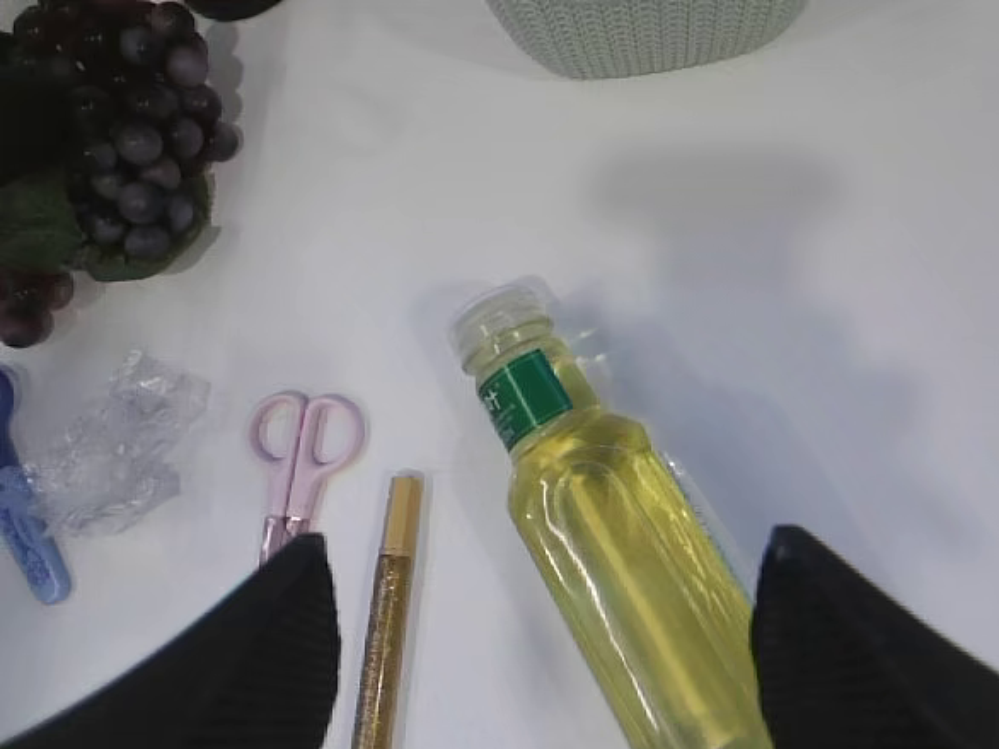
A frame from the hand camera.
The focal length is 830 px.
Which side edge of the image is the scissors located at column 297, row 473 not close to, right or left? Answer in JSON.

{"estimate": "right"}

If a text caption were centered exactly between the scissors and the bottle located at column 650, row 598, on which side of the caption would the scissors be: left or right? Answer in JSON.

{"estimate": "left"}

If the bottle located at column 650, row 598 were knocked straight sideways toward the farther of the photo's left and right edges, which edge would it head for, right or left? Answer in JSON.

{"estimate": "left"}

